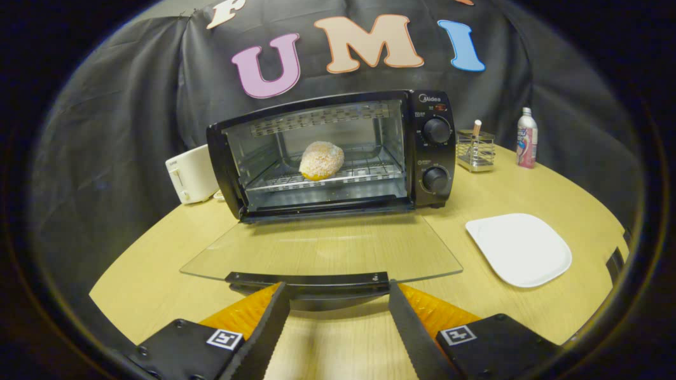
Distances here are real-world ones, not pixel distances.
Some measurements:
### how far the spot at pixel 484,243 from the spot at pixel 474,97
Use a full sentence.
From the spot at pixel 484,243 to the spot at pixel 474,97 it is 72 centimeters.

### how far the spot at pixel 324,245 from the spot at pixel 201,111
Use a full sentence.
From the spot at pixel 324,245 to the spot at pixel 201,111 it is 87 centimeters.

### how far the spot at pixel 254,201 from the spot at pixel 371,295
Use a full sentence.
From the spot at pixel 254,201 to the spot at pixel 371,295 it is 27 centimeters.

